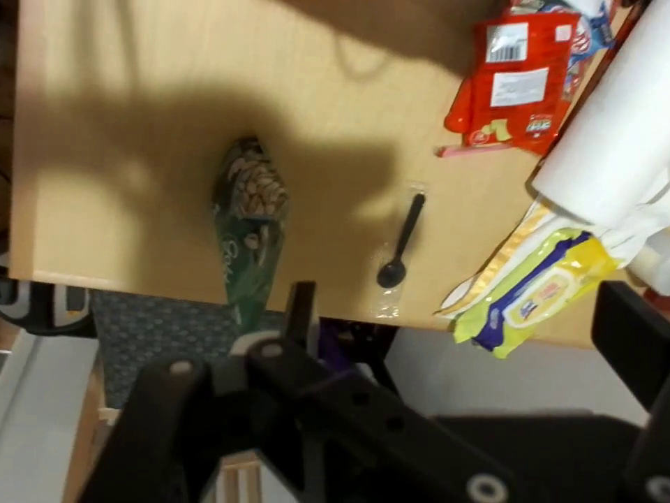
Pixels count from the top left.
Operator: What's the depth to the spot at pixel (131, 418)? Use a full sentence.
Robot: The camera sees the spot at pixel (131, 418) at a depth of 9.5 centimeters.
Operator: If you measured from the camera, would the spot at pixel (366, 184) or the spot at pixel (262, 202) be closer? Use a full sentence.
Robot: Of the spot at pixel (366, 184) and the spot at pixel (262, 202), the one in front from the camera's view is the spot at pixel (262, 202).
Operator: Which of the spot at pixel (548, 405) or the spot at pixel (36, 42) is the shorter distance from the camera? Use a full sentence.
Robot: Of the spot at pixel (36, 42) and the spot at pixel (548, 405), the one nearer the lens is the spot at pixel (36, 42).
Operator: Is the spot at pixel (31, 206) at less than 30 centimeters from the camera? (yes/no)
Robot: no
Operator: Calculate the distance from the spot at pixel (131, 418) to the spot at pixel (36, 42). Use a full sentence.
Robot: In the real scene, the spot at pixel (131, 418) and the spot at pixel (36, 42) are separated by 47.3 centimeters, point to point.
